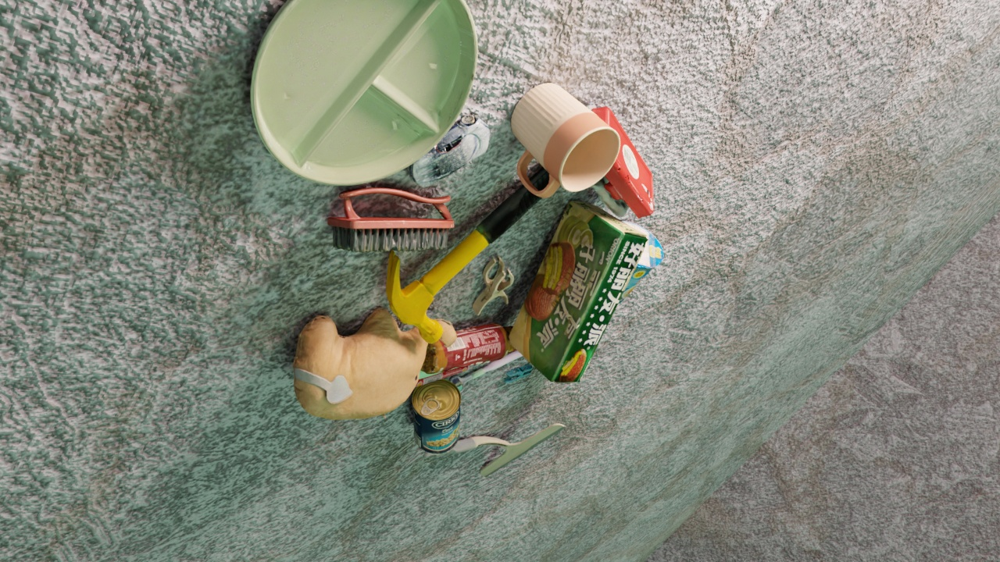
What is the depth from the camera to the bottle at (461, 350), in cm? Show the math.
Edges: (425, 357), (507, 338)
Physical span across the view ≈ 12.6 cm
Span in pixels = √((507 − 425)² + (357 − 338)²) = 84 px
Focal length ≈ 720 px
Distance = focal length × physical span ÷ span in pixels = 720 × 12.6 ÷ 84 = 108.0 cm
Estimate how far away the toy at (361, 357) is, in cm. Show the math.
Edges: (293, 363), (423, 363)
Physical span across the view ≈ 16.9 cm
Span in pixels = 423 − 293 = 130 px
Distance = focal length × physical span ÷ span in pixels = 720 × 16.9 ÷ 130 = 93.6 cm
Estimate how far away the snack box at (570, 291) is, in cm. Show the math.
Edges: (613, 217), (537, 369)
Physical span across the view ≈ 24.3 cm
Span in pixels = √((613 − 537)² + (369 − 217)²) = 170 px
Distance = focal length × physical span ÷ span in pixels = 720 × 24.3 ÷ 170 = 102.9 cm
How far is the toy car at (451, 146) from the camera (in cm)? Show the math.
Edges: (419, 186), (484, 122)
Physical span across the view ≈ 10.1 cm
Span in pixels = √((484 − 419)² + (186 − 122)²) = 91 px
Distance = focal length × physical span ÷ span in pixels = 720 × 10.1 ÷ 91 = 79.9 cm
